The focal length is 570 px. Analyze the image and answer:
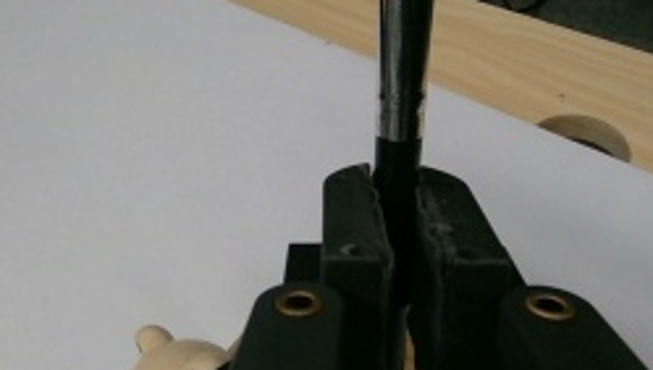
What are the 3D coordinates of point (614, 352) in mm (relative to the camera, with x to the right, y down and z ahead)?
(31, 18, 61)

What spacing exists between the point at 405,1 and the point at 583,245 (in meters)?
0.183

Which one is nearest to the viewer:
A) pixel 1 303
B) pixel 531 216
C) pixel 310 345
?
pixel 310 345

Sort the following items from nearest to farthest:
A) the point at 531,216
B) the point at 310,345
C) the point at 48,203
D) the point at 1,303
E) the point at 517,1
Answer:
the point at 310,345
the point at 531,216
the point at 1,303
the point at 48,203
the point at 517,1

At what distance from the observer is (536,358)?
6.1cm

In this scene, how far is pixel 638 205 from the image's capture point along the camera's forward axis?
23.5 centimetres

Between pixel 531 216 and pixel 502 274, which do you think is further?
pixel 531 216

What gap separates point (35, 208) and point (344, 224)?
266mm

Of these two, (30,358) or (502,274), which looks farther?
(30,358)

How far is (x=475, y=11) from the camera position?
1.200 ft

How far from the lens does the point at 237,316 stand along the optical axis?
0.238m

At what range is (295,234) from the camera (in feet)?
0.844

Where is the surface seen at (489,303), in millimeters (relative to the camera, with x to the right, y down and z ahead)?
(21, 16, 75)

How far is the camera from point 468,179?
261 mm

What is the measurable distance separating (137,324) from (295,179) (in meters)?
0.096

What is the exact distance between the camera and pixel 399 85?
8.6 cm

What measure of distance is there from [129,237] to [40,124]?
120 millimetres

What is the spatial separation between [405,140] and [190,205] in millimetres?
206

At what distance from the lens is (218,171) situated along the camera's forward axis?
0.291m

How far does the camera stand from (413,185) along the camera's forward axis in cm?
9.5

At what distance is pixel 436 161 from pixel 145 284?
0.476 feet

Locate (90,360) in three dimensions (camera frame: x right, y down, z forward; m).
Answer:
(-0.098, 0.073, 0.239)

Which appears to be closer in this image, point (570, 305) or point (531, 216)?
point (570, 305)
